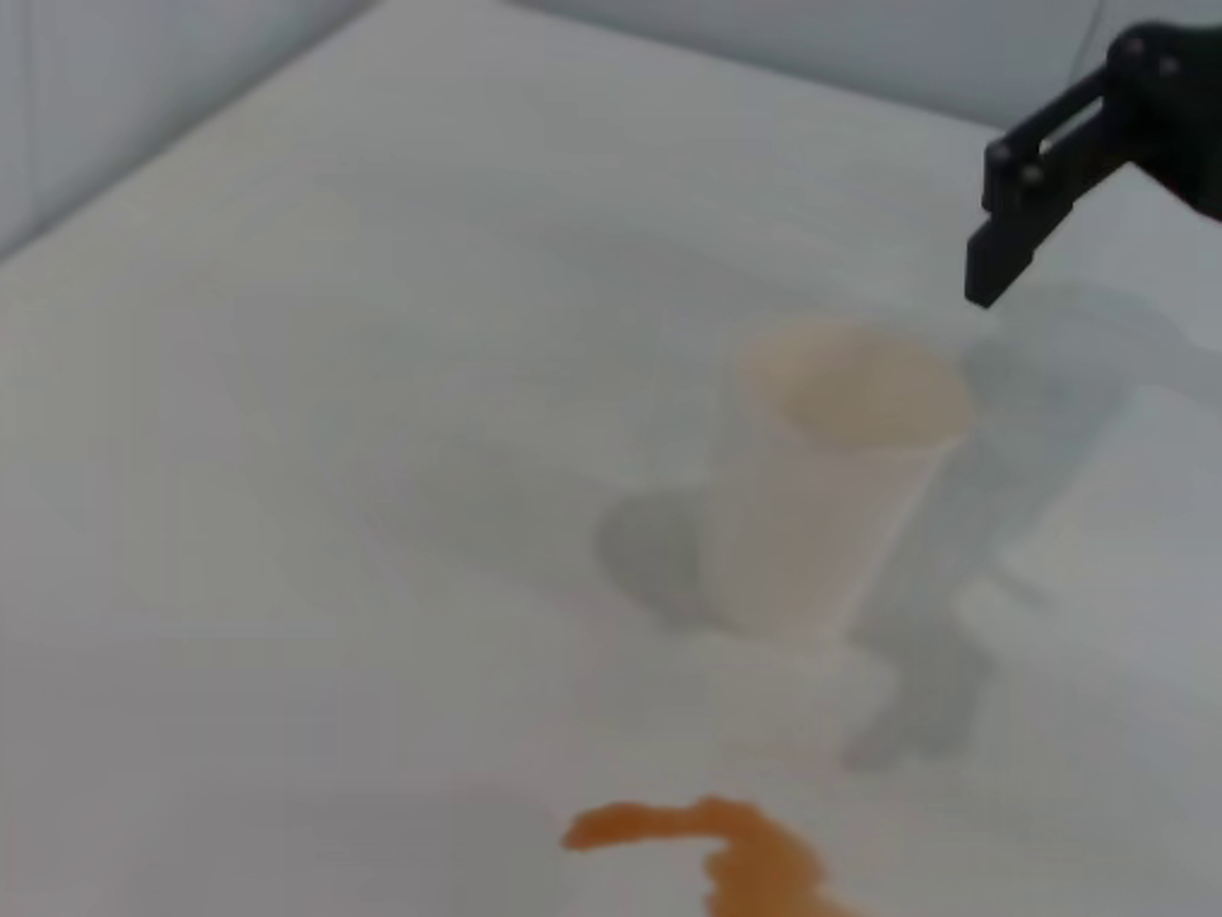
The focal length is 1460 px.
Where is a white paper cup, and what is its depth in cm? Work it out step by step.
Position in the image: (843, 419)
Endpoints: (719, 616), (891, 332)
Size in the image = √((891 - 719)² + (616 - 332)²) = 332 px
True size ≈ 10.0 cm
Distance from the camera = focal length × true size / size in the image = 1460 × 10.0 / 332 = 44.0 cm
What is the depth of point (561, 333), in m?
0.583
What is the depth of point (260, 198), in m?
0.635
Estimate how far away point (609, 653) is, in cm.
43.9
